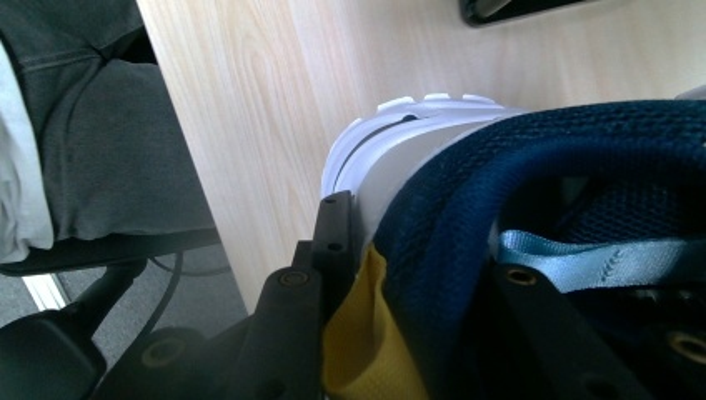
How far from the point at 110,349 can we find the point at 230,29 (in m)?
1.209

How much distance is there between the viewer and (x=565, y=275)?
89mm

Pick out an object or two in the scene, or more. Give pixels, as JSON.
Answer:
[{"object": "sneaker", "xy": [535, 190]}]

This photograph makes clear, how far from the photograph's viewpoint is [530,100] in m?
0.278

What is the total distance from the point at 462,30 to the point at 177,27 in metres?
0.213

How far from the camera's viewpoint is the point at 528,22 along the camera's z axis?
0.265 metres

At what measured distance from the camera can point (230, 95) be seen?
0.281 m

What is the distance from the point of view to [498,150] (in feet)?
0.258

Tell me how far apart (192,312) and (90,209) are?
0.782 meters

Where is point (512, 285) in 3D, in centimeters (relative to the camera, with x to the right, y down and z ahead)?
(3.1, 1.7, 7.0)

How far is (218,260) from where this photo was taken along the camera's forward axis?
3.376 ft

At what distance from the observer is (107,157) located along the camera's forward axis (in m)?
0.369

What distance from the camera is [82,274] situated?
3.407 feet

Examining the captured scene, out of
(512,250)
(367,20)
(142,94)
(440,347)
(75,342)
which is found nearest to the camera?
(440,347)

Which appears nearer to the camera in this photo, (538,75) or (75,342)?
(538,75)

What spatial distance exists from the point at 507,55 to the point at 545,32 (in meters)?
0.031

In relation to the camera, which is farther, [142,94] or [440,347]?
[142,94]

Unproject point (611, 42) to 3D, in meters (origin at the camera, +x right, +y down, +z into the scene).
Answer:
(0.193, -0.117, 0.267)
